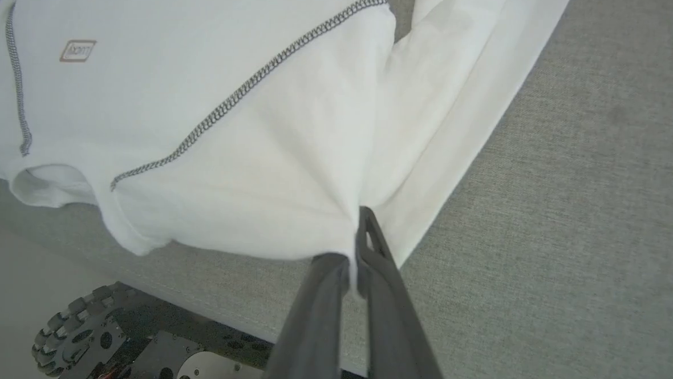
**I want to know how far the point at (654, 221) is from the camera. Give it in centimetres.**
Around 11.5 centimetres.

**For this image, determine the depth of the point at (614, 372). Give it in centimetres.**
Approximately 11.1 centimetres.

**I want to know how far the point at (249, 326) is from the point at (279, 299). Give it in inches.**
Around 0.9 inches, point to point.

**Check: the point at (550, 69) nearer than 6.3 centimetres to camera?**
no

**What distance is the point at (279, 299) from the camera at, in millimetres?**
161 millimetres or so.

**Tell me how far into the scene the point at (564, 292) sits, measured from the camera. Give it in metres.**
The point at (564, 292) sits about 0.120 metres away.

